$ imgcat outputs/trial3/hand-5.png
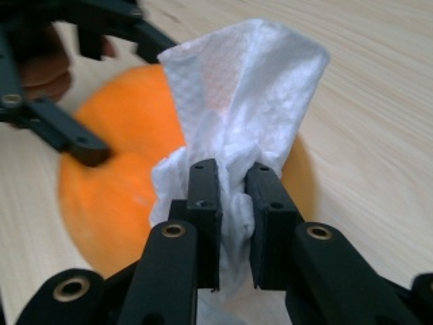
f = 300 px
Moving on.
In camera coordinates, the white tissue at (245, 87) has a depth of 4 inches.
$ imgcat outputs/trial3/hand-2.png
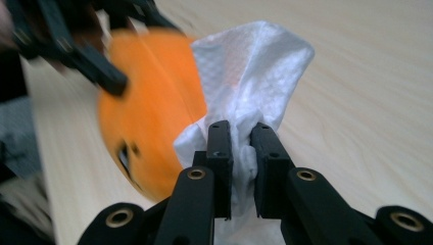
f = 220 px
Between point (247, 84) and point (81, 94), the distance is 11 inches.
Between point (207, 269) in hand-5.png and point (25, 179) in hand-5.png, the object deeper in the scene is point (25, 179) in hand-5.png.
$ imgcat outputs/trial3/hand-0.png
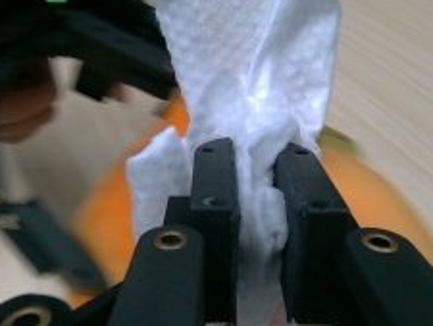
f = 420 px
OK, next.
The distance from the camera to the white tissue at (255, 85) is 4 inches.
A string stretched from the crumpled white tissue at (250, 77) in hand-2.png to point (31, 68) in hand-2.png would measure 16 inches.
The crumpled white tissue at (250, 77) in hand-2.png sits 4 inches from the camera.
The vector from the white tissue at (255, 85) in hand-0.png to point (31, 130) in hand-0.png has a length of 5 inches.
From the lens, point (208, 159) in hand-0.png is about 3 inches away.
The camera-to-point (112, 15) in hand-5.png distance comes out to 6 inches.
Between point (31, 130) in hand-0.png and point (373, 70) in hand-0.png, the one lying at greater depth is point (373, 70) in hand-0.png.
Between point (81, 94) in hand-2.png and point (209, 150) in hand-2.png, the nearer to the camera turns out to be point (209, 150) in hand-2.png.
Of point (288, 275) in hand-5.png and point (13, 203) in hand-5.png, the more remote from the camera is point (13, 203) in hand-5.png.
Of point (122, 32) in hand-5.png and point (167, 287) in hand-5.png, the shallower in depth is point (167, 287) in hand-5.png.
